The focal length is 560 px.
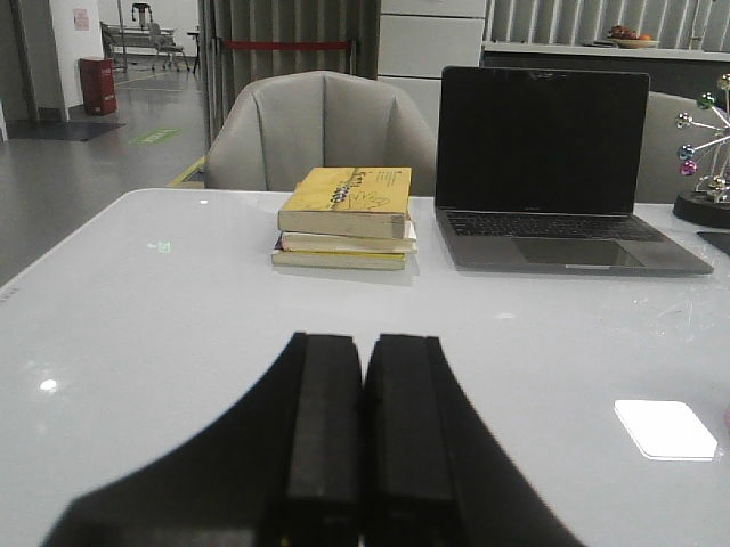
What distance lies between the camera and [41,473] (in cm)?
34.5

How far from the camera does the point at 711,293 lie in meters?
0.62

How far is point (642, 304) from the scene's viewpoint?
588 millimetres

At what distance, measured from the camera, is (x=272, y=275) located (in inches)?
24.62

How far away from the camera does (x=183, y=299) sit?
564 millimetres

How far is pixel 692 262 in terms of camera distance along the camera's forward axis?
0.68 meters

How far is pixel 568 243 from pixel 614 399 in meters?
0.32

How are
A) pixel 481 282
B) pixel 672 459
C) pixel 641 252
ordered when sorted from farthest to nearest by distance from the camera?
pixel 641 252 → pixel 481 282 → pixel 672 459

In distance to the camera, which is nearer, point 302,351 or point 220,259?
point 302,351

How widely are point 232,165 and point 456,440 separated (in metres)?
1.05

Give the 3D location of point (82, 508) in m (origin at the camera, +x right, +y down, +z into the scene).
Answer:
(-0.030, 0.028, 0.061)

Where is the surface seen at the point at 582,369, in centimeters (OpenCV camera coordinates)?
(18.1, 10.2, 47.1)

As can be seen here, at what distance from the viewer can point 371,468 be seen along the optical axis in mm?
76

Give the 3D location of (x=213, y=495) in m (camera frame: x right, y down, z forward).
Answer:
(-0.017, 0.028, 0.065)

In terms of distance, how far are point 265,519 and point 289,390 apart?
0.107ft

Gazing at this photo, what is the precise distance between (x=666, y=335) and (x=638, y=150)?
0.40m

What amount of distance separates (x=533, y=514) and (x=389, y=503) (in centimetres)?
1.7

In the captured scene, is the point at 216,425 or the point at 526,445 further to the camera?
the point at 526,445

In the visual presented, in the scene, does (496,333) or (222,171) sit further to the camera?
(222,171)

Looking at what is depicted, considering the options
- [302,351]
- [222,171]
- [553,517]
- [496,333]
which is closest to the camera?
[553,517]

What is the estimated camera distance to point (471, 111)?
810 millimetres

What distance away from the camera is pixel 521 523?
0.07 meters

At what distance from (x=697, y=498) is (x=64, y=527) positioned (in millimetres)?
391
